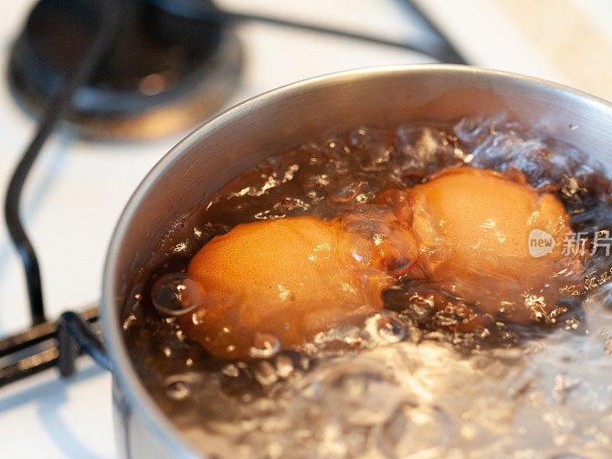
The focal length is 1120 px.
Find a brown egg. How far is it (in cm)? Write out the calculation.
Pixel: (278, 286)
Edges: (181, 318), (382, 262)
Apparent size = sqrt((382 - 181)**2 + (318 - 262)**2) = 209 px
True size ~ 5.2 cm
Distance from the camera = focal length * true size / apparent size = 1120 * 5.2 / 209 = 27.9 cm
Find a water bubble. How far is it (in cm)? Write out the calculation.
Pixel: (415, 433)
Edges: (377, 443), (452, 424)
Apparent size = sqrt((452 - 377)**2 + (443 - 424)**2) = 77 px
True size ~ 1.7 cm
Distance from the camera = focal length * true size / apparent size = 1120 * 1.7 / 77 = 24.7 cm
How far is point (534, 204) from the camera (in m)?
0.306
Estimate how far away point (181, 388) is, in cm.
25.4
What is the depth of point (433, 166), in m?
0.320
